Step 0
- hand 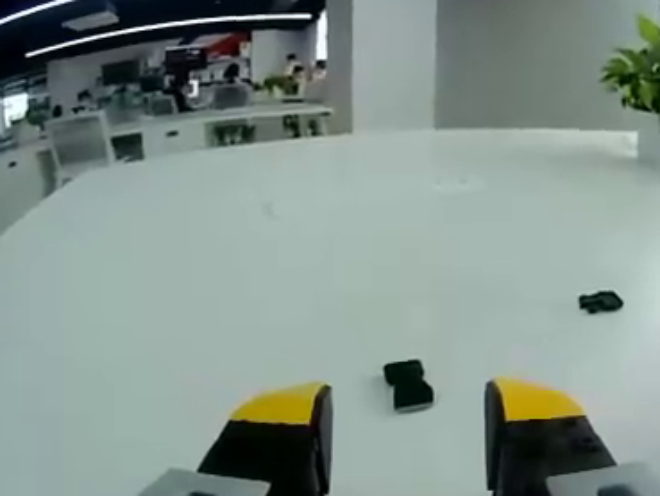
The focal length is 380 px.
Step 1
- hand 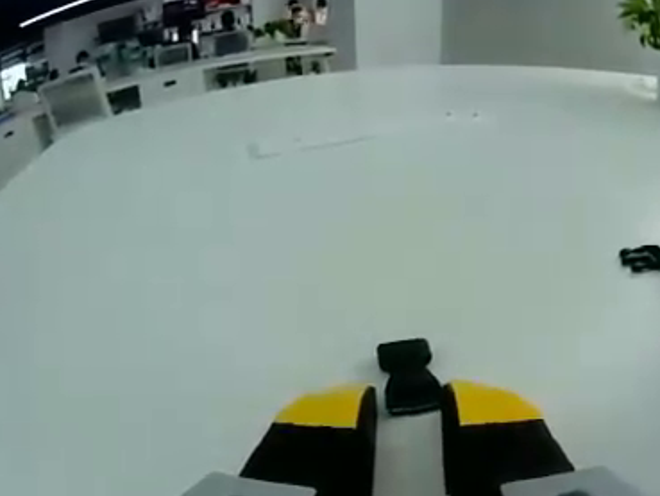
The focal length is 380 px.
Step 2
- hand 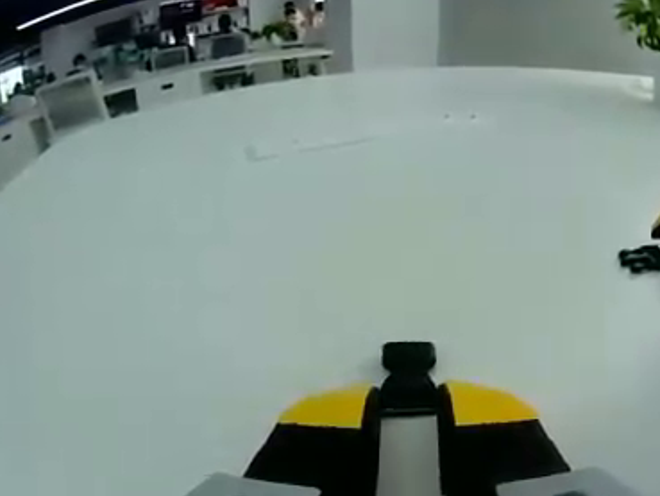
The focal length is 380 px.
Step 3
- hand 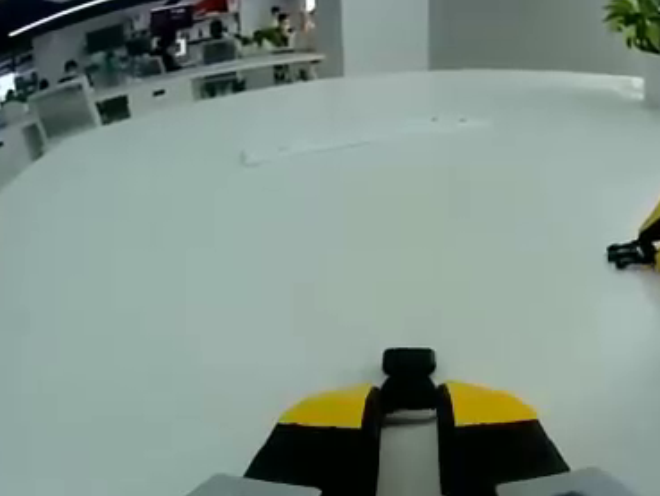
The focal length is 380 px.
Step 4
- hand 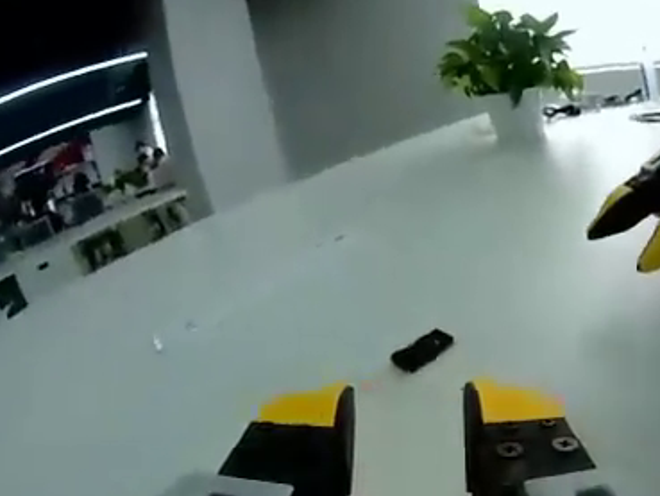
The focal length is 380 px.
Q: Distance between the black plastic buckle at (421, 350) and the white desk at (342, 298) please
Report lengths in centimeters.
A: approximately 12.6 centimeters
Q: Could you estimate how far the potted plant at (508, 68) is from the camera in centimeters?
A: approximately 72.5 centimeters
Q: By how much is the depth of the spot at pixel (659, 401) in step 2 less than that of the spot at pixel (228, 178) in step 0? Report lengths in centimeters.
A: 50.6 centimeters
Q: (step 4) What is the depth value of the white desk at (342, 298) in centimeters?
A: approximately 36.3 centimeters
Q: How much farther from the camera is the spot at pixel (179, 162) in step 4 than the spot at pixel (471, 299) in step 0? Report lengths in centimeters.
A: 197.5 centimeters
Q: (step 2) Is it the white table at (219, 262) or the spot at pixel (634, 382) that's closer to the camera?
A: the spot at pixel (634, 382)
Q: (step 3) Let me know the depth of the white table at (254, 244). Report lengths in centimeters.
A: approximately 23.8 centimeters
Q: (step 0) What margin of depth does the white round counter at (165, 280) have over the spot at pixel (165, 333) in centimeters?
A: approximately 6.7 centimeters
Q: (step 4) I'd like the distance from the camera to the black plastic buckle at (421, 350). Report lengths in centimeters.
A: approximately 25.0 centimeters
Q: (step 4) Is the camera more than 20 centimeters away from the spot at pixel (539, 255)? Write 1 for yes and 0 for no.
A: 1
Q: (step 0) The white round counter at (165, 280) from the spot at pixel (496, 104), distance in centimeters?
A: approximately 286.1 centimeters
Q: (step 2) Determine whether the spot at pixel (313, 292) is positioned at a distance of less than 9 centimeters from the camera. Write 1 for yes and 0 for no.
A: 0
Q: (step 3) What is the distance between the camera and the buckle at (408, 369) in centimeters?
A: approximately 13.0 centimeters
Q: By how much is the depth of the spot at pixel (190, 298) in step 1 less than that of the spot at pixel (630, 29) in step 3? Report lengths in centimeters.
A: 37.5 centimeters
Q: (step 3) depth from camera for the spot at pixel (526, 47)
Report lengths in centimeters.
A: approximately 206.1 centimeters
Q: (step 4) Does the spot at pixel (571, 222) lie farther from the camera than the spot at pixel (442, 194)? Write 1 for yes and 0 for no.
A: 0
